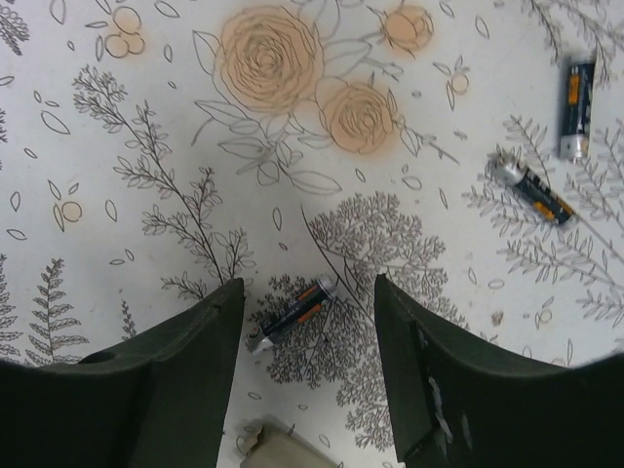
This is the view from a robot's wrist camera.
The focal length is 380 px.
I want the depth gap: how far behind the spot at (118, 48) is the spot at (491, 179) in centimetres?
2.5 cm
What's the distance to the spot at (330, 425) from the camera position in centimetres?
16.7 cm
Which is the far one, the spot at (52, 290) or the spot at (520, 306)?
the spot at (520, 306)
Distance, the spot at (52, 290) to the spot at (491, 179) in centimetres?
18.1 cm
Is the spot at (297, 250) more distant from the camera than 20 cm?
no
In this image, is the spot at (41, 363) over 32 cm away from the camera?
no
